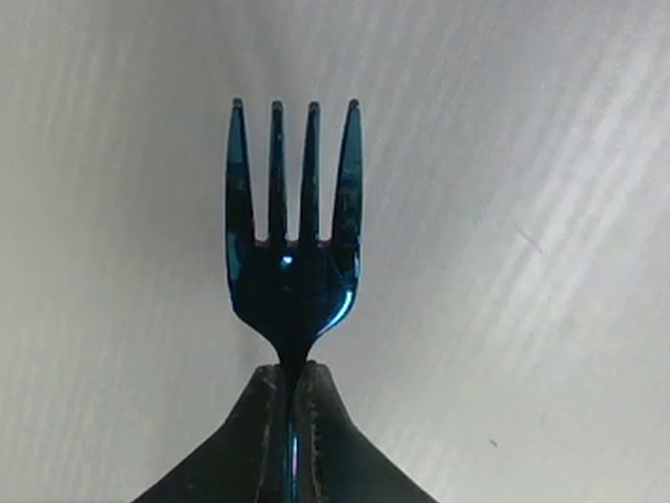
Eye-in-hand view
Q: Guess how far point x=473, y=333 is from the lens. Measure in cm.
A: Roughly 17.2 centimeters.
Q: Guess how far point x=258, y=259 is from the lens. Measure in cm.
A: Roughly 13.1 centimeters.
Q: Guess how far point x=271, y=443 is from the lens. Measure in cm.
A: Roughly 9.9 centimeters.
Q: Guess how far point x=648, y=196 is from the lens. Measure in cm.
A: Roughly 15.5 centimeters.
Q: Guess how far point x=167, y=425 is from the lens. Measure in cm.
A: Roughly 18.7 centimeters.
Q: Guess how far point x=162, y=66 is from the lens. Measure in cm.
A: Roughly 14.2 centimeters.
